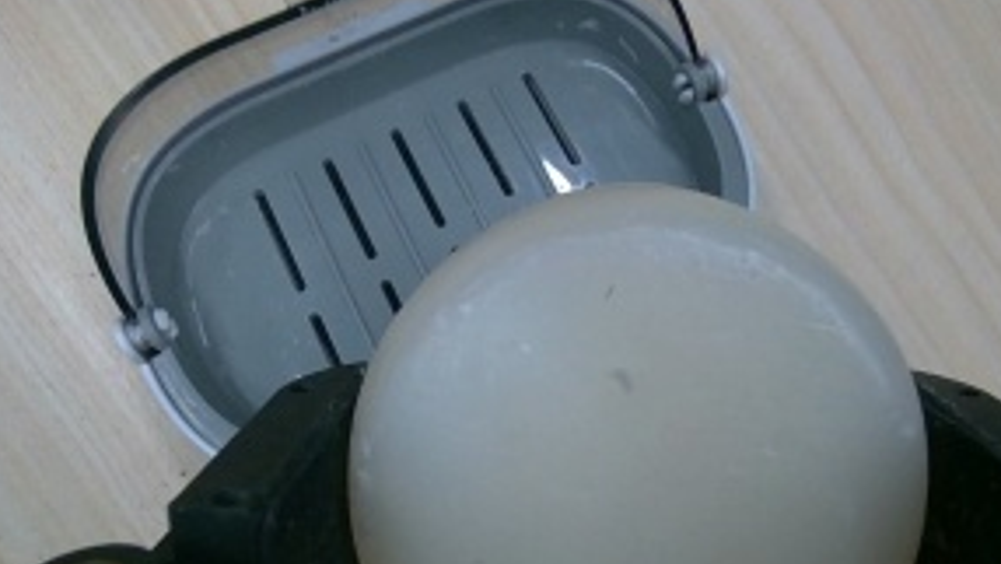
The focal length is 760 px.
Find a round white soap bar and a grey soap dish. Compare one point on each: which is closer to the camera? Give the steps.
Round white soap bar: at (642, 446), depth: about 7.6 cm
Grey soap dish: at (491, 78), depth: about 17.1 cm
Compare the depths: 7.6 < 17.1
Closer: round white soap bar
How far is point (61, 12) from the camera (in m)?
0.188
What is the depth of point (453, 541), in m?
0.079
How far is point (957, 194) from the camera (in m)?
0.222
